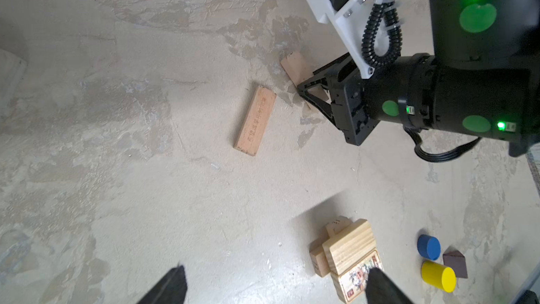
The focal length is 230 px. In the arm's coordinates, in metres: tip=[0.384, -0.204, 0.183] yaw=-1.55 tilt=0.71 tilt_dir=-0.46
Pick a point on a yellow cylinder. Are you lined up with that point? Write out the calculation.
Yellow cylinder: at (438, 275)
Going straight down, the gripper lands at: (215, 198)
Offset right in the image ≈ 0.303 m
Offset up in the image ≈ -0.111 m
Image right, in the arm's axes = (cos(yaw), sin(yaw)) = (cos(-1.55), sin(-1.55)) = (0.021, -1.000)
Image up, in the arm's axes = (-sin(yaw), cos(yaw)) = (1.000, 0.021)
Move = offset right * image right + offset up * image up = 0.303 * (0.021, -1.000) + (-0.111) * (1.000, 0.021) = (-0.105, -0.305) m
Goal = tip + move = (0.384, -0.204) + (-0.105, -0.305) = (0.279, -0.509) m
Length of the move = sqrt((-0.105)^2 + (-0.305)^2) = 0.323 m
Lined up (within 0.02 m)? 0.323 >= 0.02, so no
